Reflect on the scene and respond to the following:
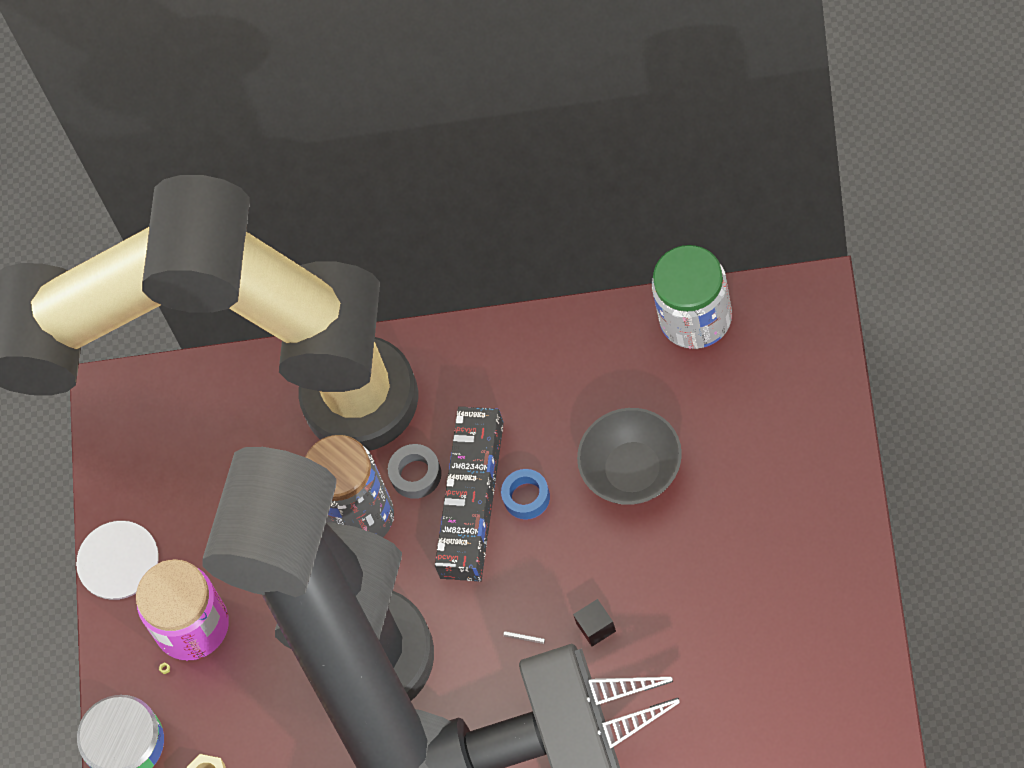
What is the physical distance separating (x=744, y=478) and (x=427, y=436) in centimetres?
34.1

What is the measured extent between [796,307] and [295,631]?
0.704 metres

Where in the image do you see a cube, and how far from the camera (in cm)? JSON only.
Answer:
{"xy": [594, 622], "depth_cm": 335.3}

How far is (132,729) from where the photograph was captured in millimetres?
3368

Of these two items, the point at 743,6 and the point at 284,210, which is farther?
the point at 284,210

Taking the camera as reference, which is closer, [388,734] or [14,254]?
[388,734]

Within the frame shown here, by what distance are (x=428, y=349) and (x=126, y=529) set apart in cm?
37.5

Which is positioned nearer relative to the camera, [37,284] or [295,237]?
[37,284]

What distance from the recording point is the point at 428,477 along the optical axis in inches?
136.10

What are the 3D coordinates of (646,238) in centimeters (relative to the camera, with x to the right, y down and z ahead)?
(16.9, -18.3, 414.9)

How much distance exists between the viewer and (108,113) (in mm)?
3757

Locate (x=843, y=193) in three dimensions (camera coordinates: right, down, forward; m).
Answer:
(0.452, -0.260, 4.497)

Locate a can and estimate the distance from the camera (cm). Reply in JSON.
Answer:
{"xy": [120, 734], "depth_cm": 336.7}

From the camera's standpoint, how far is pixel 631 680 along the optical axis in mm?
3251

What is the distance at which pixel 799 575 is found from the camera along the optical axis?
11.074ft

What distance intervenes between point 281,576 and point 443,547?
1.244 feet

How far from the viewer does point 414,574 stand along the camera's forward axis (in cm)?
343.4

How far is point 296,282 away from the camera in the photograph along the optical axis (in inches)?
128.74

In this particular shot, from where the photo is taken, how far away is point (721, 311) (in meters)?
3.446
